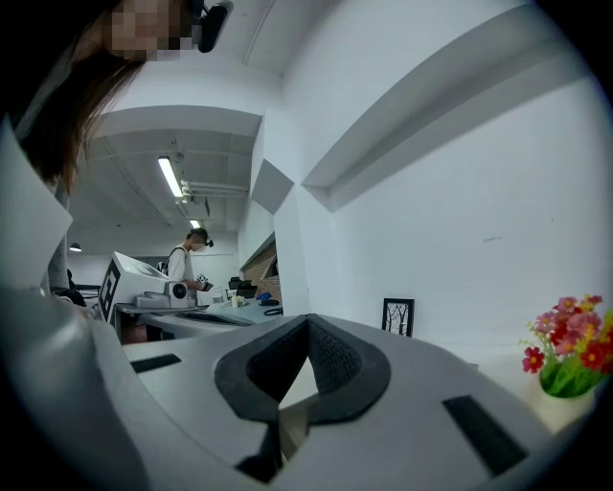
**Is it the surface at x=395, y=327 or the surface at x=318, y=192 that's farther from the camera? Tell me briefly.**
Probably the surface at x=318, y=192.

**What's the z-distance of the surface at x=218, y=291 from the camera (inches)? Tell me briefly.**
Close to 178.7 inches.

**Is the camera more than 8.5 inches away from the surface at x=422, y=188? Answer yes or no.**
yes

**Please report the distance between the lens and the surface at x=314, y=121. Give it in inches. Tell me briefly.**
About 22.8 inches from the camera.

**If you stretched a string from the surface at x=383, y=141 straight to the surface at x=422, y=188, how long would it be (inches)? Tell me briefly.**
They're about 10.0 inches apart.

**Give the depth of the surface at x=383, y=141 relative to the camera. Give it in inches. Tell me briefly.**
About 18.0 inches.

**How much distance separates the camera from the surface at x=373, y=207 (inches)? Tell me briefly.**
Approximately 21.0 inches.

